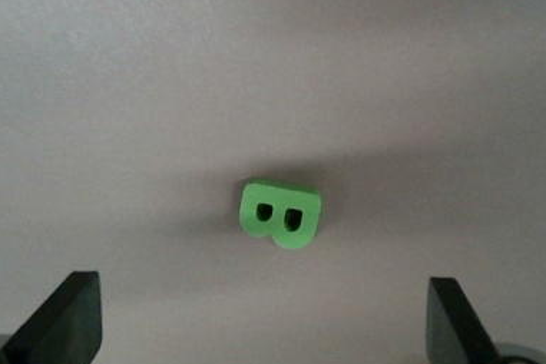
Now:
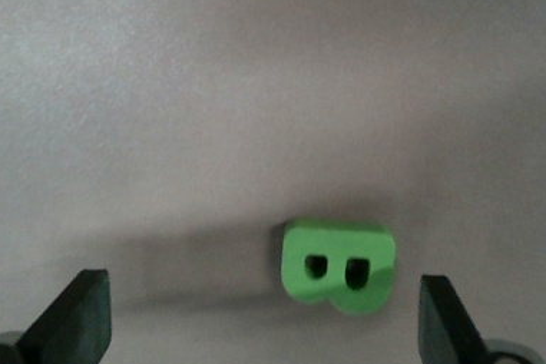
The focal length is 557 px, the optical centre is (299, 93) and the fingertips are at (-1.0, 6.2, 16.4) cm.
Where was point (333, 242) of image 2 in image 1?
[277, 196]
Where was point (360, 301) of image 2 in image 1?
[293, 239]
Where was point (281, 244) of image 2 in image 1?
[241, 195]
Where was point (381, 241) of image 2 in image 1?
[312, 199]
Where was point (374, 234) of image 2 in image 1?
[308, 193]
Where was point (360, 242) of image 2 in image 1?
[297, 198]
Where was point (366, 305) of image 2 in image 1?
[297, 242]
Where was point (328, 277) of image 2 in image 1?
[272, 220]
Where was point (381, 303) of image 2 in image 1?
[308, 241]
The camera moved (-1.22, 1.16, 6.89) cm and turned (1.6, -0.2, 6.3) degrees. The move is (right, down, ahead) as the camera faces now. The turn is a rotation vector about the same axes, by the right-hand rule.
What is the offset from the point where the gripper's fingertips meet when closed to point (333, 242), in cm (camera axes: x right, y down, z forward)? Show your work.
In image 1: (277, 196)
Lens distortion: small
With the camera's turn undone = (277, 196) rotated by (-1.6, 0.2, -6.3) degrees = (291, 214)
Parallax in x = 291 - 333 = -42 px
Pixels from centre = 291 - 299 = -8 px
Depth = (focal length * move right - pixels from centre * move ahead) / parallax = (557 * (-1.22) - (-8) * 6.89) / (-42) = (-679.54 - (-55.12)) / (-42) = -624.42 / (-42) = 14.9 cm
Right of the camera = (x - centre x) * depth / focal length = (333 - 299) * 14.9 / 557 = 0.9 cm
Down from the camera = (y - centre y) * depth / focal length = (242 - 93) * 14.9 / 557 = 4.0 cm
Offset = (right, down, depth) - fingertips = (0.9, 4.0, 14.9) - (-1.0, 6.2, 16.4) = (1.9, -2.2, -1.5) cm
Between the fingers? no
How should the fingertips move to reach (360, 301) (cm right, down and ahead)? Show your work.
In image 1: (293, 239)
Lens distortion: small
With the camera's turn undone = (293, 239) rotated by (-1.6, 0.2, -6.3) degrees = (312, 255)
Parallax in x = 312 - 360 = -48 px
Pixels from centre = 312 - 299 = 13 px
Depth = (focal length * move right - pixels from centre * move ahead) / parallax = (557 * (-1.22) - 13 * 6.89) / (-48) = (-679.54 - 89.57) / (-48) = -769.11 / (-48) = 16.0 cm
Right of the camera = (x - centre x) * depth / focal length = (360 - 299) * 16.0 / 557 = 1.8 cm
Down from the camera = (y - centre y) * depth / focal length = (301 - 93) * 16.0 / 557 = 6.0 cm
Offset = (right, down, depth) - fingertips = (1.8, 6.0, 16.0) - (-1.0, 6.2, 16.4) = (2.8, -0.2, -0.4) cm
Between the fingers? maybe
